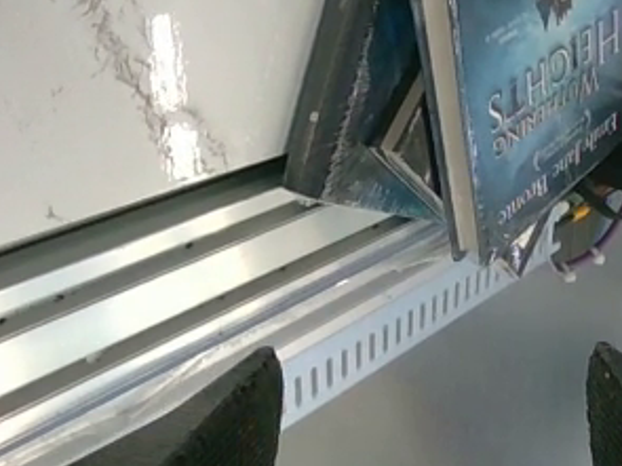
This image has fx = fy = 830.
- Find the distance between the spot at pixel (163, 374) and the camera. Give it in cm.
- It's roughly 35.0 cm from the lens.
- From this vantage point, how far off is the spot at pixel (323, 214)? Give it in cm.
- I'd say 39.5 cm.
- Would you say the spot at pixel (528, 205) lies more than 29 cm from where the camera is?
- Yes.
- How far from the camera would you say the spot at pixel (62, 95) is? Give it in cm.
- Roughly 29.0 cm from the viewpoint.
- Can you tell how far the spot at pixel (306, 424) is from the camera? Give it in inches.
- Around 16.9 in.
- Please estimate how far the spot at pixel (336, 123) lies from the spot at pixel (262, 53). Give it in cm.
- Around 4.1 cm.
